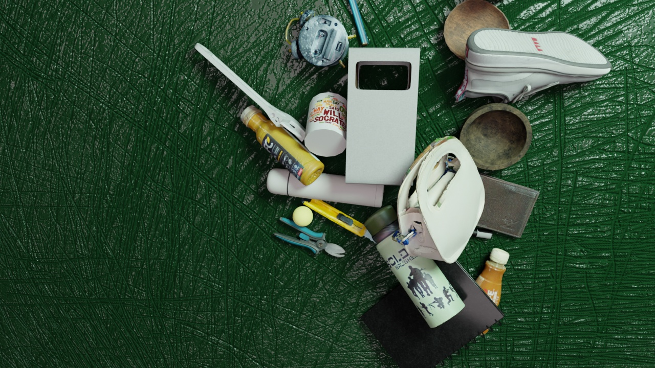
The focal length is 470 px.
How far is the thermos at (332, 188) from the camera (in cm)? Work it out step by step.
Opposite edges: (266, 180), (383, 194)
Real size across the line of sight ≈ 22.8 cm
Apparent size = √((383 - 266)² + (194 - 180)²) = 118 px
Distance = focal length · real size / apparent size = 470 · 22.8 / 118 = 90.8 cm
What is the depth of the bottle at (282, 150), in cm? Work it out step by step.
Opposite edges: (243, 109), (317, 177)
Real size across the line of sight ≈ 18.9 cm
Apparent size = √((317 - 243)² + (177 - 109)²) = 100 px
Distance = focal length · real size / apparent size = 470 · 18.9 / 100 = 88.8 cm
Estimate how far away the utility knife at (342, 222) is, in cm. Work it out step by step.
Opposite edges: (304, 201), (373, 240)
Real size across the line of sight ≈ 15.7 cm
Apparent size = √((373 - 304)² + (240 - 201)²) = 79 px
Distance = focal length · real size / apparent size = 470 · 15.7 / 79 = 93.4 cm
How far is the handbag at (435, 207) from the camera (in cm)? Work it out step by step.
Opposite edges: (448, 136), (449, 263)
Real size across the line of sight ≈ 21.9 cm
Apparent size = √((449 - 448)² + (263 - 136)²) = 127 px
Distance = focal length · real size / apparent size = 470 · 21.9 / 127 = 81.0 cm
